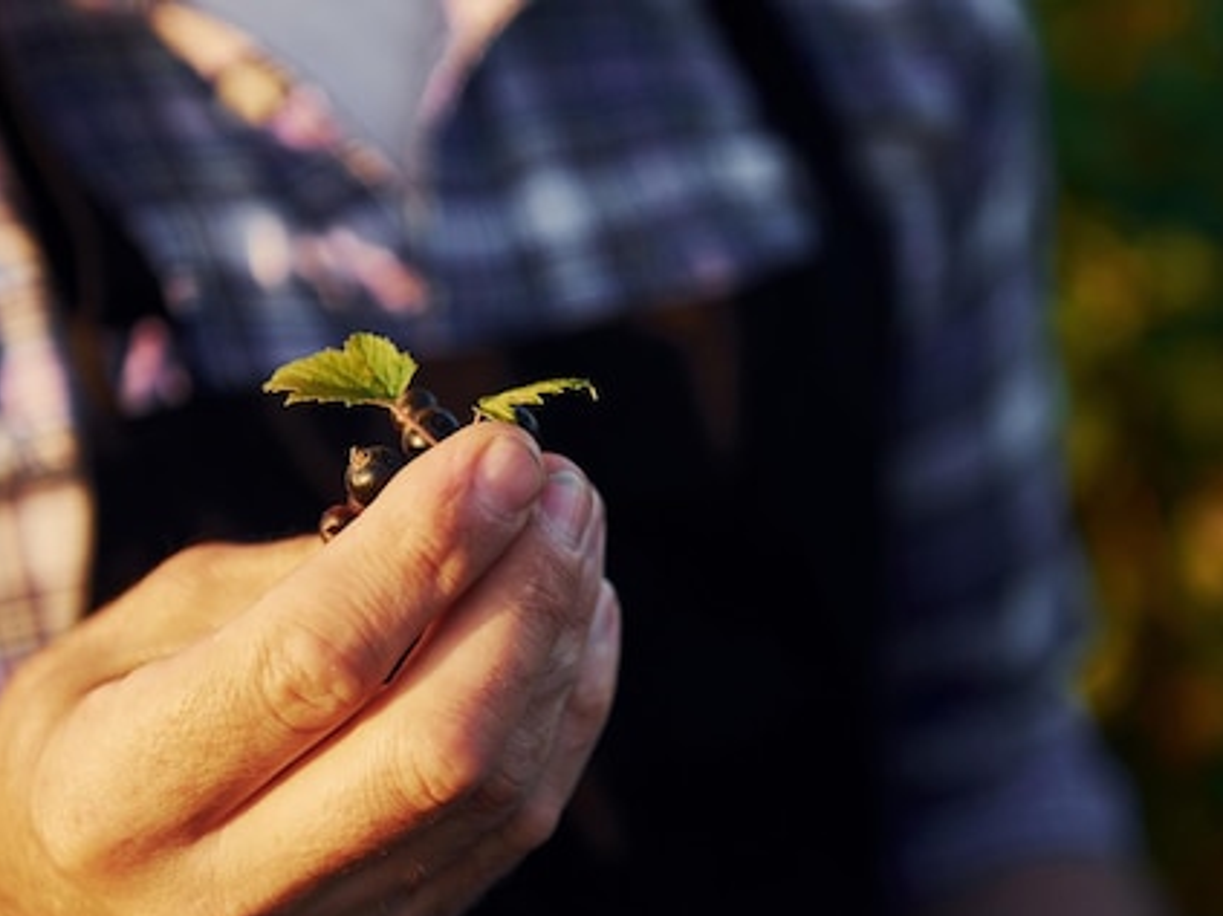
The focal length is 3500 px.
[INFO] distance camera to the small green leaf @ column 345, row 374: 0.531 m
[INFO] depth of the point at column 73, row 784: 0.542 m
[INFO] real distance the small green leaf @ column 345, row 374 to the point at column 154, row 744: 0.063 m
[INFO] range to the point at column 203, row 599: 0.545 m
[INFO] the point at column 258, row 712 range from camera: 0.515 m
